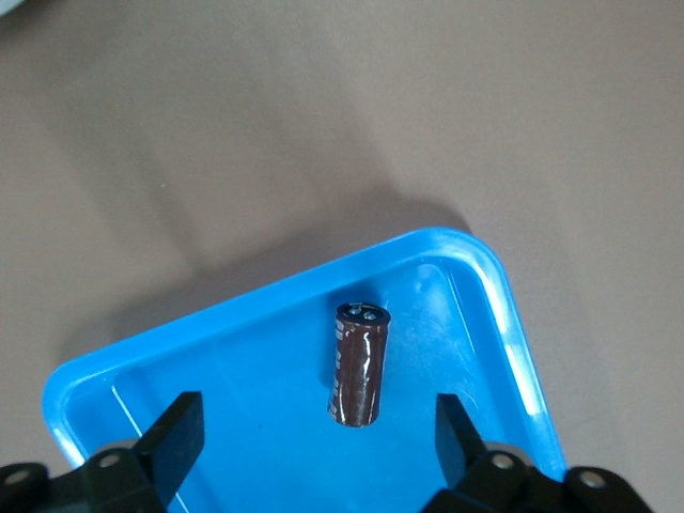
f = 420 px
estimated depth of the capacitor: 21.2 cm
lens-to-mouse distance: mouse not found
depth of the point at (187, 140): 21.7 cm
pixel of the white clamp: not visible
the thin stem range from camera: can't see any thin stem
